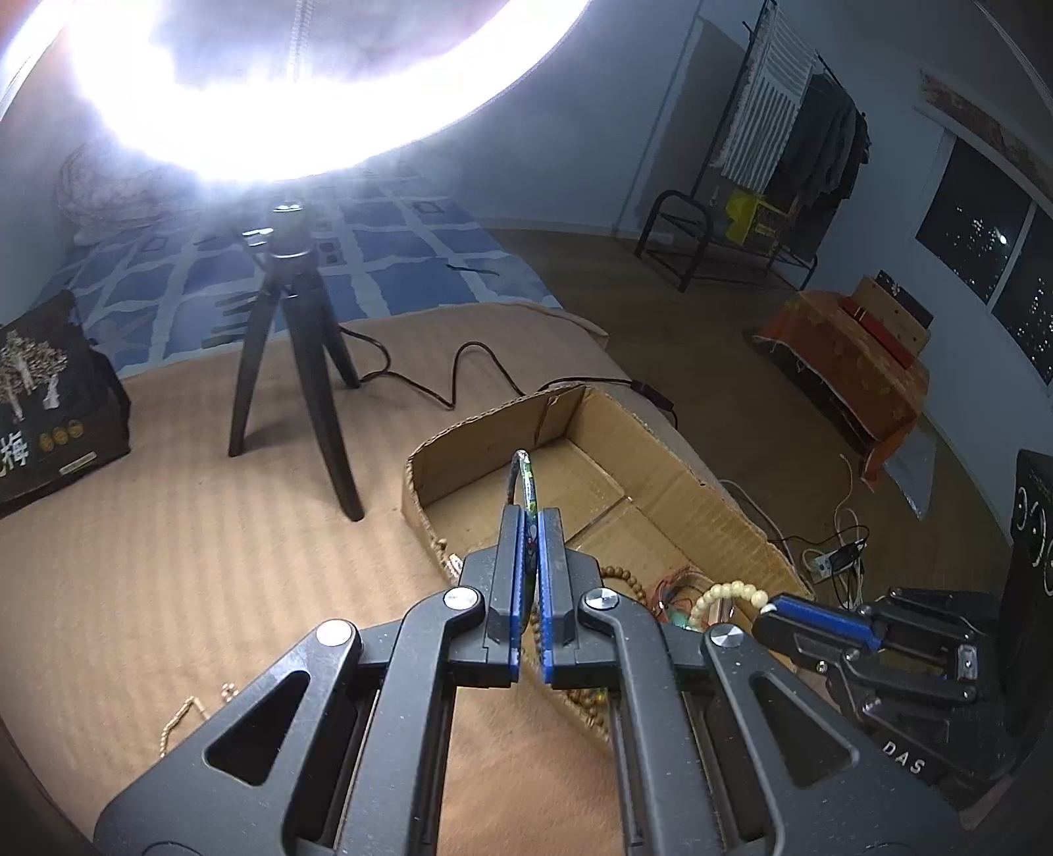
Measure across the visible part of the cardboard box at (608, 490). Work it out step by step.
Actual size: about 12.5 cm
Endpoints: (604, 566), (613, 399)
Size in the image = sqrt((613 - 604)^2 + (566 - 399)^2) = 167 px
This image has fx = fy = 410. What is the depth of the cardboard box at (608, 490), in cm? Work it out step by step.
Distance = focal length * actual size / size in the image = 410 * 12.5 / 167 = 30.7 cm
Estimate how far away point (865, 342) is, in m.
1.114
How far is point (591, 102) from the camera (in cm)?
130.0
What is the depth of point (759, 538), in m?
0.244
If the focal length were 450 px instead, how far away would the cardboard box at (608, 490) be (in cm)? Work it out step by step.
Distance = focal length * actual size / size in the image = 450 * 12.5 / 167 = 33.7 cm
